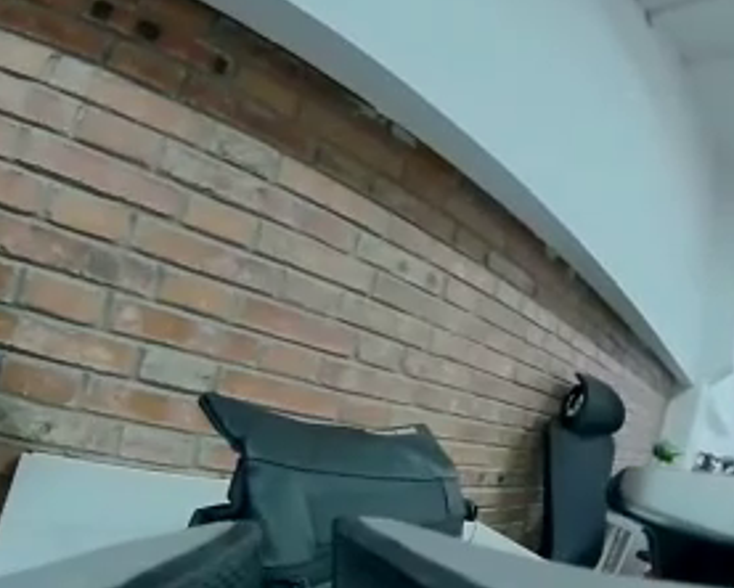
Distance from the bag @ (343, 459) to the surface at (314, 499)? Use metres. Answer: around 0.05 m
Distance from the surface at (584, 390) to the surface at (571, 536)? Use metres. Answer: around 0.42 m
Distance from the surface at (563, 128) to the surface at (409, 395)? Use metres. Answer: around 0.71 m
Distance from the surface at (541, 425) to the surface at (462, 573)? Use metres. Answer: around 1.25 m
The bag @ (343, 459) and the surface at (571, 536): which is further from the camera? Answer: the surface at (571, 536)
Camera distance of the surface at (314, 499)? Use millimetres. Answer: around 248 mm
